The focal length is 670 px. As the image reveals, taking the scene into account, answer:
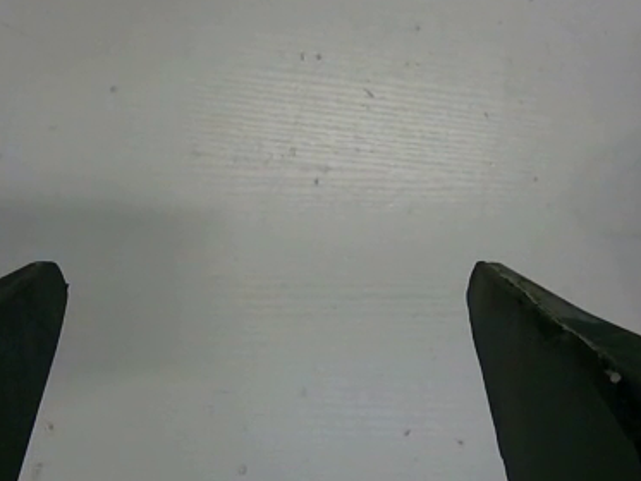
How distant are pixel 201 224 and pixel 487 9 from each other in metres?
0.174

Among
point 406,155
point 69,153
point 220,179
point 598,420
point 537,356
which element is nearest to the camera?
point 598,420

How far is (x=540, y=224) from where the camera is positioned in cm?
34.8

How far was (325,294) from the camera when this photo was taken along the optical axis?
1.045 feet

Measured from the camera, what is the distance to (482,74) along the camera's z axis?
0.328 m

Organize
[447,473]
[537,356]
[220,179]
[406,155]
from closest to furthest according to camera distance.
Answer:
1. [537,356]
2. [220,179]
3. [406,155]
4. [447,473]

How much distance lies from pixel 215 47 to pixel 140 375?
0.494ft

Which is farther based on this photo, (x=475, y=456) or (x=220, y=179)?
(x=475, y=456)

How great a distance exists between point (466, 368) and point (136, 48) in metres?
0.224

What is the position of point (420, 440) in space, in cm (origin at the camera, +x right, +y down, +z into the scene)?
(5.0, 10.1, 34.4)

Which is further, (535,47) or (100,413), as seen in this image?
(535,47)

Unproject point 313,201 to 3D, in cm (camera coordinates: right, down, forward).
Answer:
(-0.4, -1.8, 31.1)

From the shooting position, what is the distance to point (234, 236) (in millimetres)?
302

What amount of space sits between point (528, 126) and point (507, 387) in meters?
0.240

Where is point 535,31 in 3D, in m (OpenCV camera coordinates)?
(0.108, -0.105, 0.333)

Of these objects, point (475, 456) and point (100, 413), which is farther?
point (475, 456)

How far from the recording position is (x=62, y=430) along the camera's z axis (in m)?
0.291

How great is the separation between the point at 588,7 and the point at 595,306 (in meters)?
0.157

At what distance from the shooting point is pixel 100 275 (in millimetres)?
287

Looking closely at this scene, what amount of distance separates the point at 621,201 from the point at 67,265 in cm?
28.3

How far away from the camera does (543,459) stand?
10.9 cm

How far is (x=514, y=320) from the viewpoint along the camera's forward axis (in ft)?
0.397

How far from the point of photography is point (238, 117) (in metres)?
0.296
